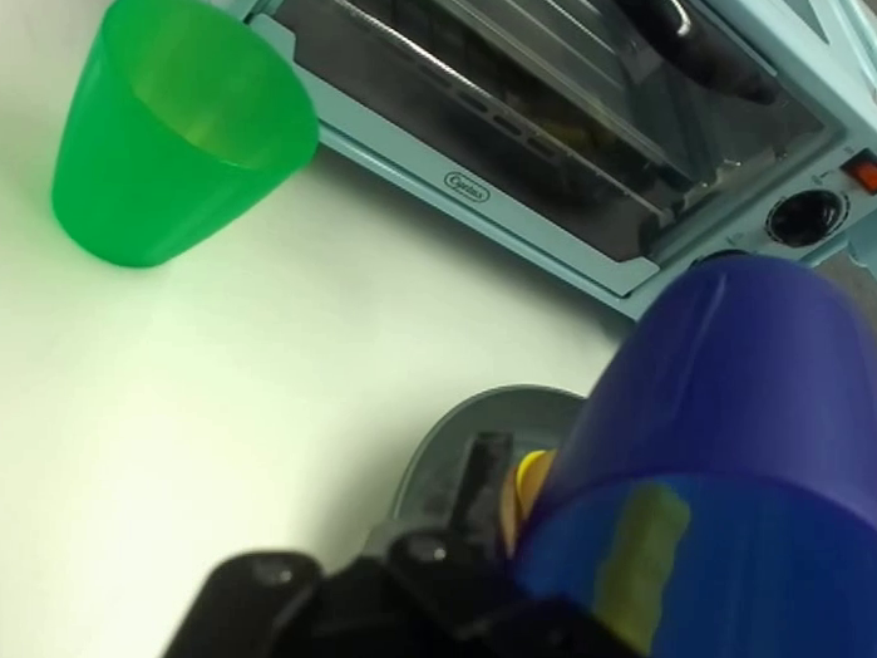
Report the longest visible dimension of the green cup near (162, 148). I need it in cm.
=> approximately 9.9 cm
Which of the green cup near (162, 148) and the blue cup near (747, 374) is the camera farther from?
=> the green cup
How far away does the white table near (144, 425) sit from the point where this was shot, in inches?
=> approximately 12.5 in
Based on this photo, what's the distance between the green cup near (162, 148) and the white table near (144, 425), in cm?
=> approximately 9.4 cm
